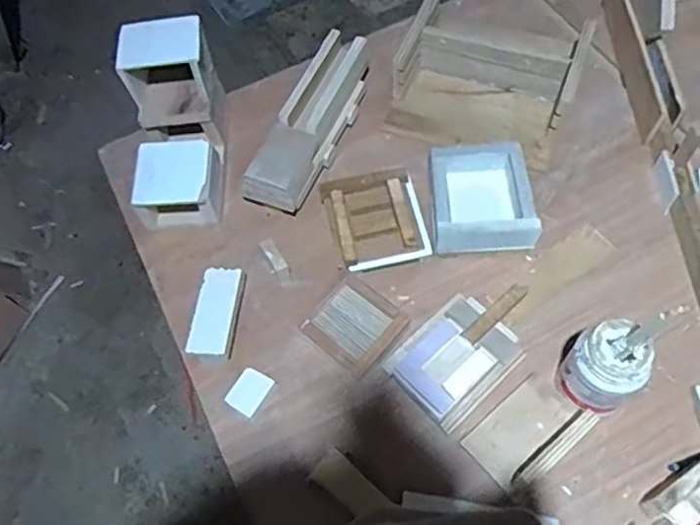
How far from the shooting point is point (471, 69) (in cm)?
96.8

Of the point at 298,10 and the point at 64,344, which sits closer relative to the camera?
the point at 64,344

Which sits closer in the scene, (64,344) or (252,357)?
(252,357)

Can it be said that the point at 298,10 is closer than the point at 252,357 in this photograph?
No

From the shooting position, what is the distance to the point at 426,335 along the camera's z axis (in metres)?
0.772

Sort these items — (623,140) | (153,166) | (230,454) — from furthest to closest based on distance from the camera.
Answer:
(623,140) > (153,166) > (230,454)

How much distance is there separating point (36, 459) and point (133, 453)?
0.222 metres

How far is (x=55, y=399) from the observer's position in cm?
147.4

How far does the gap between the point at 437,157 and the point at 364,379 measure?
32.6 centimetres

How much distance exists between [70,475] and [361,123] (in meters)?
1.050

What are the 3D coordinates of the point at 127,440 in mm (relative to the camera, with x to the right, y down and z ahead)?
(-509, 408, 1440)

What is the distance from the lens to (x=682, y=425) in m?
0.731

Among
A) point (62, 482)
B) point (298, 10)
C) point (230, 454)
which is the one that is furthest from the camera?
point (298, 10)

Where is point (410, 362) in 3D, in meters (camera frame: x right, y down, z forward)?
(0.072, 0.120, 0.752)

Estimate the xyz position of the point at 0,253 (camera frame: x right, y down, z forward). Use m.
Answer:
(-0.850, -0.023, 1.525)

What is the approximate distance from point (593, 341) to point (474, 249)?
0.219 meters

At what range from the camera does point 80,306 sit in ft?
5.251

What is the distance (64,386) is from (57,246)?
0.377 m

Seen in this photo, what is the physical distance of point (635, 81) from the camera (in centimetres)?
95.5

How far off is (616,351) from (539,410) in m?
0.127

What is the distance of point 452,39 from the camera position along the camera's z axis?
91.4 centimetres

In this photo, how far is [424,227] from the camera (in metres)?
0.840

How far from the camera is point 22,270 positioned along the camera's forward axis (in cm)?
155.8
